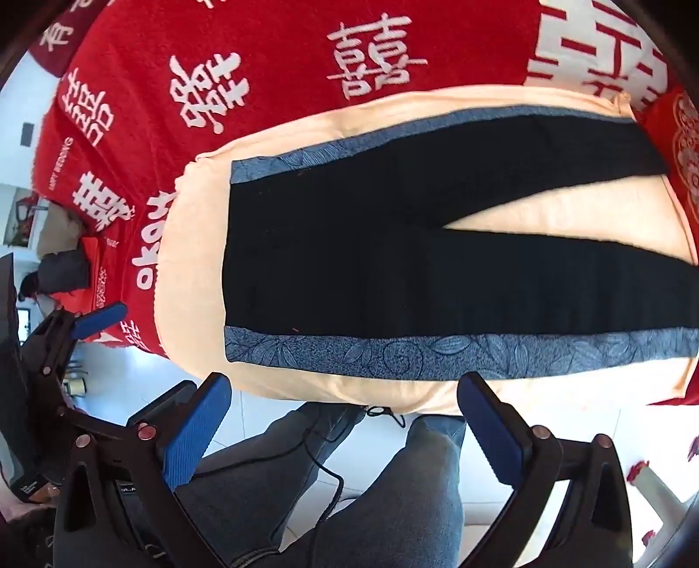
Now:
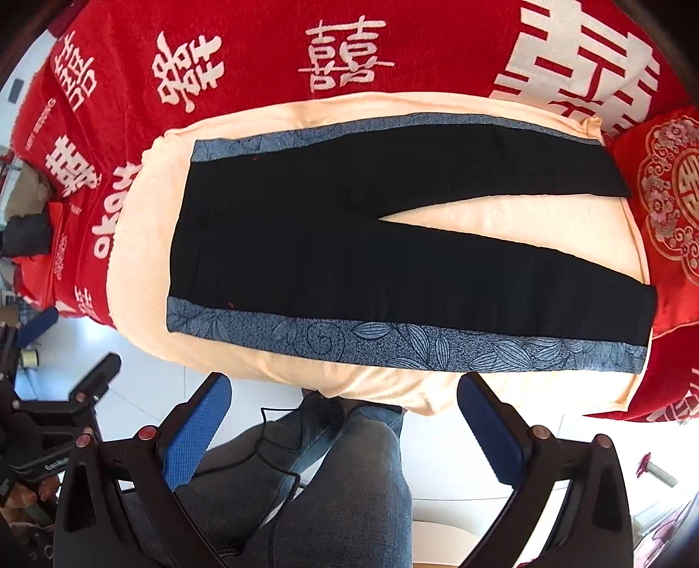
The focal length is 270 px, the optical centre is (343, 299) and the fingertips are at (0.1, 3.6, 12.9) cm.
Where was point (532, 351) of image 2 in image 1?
[604, 349]
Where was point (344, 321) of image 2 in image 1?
[422, 338]
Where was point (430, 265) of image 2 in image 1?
[503, 271]
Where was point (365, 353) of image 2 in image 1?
[445, 369]
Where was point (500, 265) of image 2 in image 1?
[568, 263]
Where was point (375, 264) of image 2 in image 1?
[447, 275]
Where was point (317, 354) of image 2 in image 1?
[394, 374]
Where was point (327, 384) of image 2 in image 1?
[404, 402]
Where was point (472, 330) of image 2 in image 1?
[548, 334]
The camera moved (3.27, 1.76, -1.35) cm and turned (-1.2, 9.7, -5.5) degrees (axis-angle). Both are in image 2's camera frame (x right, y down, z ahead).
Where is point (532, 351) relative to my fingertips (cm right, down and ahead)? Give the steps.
Match in image 1: (604, 349)
Lens distortion: too large to triangulate
Estimated depth ≈ 25.7 cm
Right of the camera ≈ 22.3 cm
Down from the camera ≈ 6.2 cm
Offset = (right, down, depth) - fingertips = (22.3, 6.2, 25.7) - (0.1, 3.6, 12.9) = (22.2, 2.6, 12.8) cm
Between the fingers? no
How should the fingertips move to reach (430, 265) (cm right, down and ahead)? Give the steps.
Match in image 1: (503, 271)
Lens distortion: too large to triangulate
Estimated depth ≈ 30.2 cm
Right of the camera ≈ 10.2 cm
Down from the camera ≈ -4.0 cm
Offset = (right, down, depth) - fingertips = (10.2, -4.0, 30.2) - (0.1, 3.6, 12.9) = (10.1, -7.6, 17.3) cm
Between the fingers? no
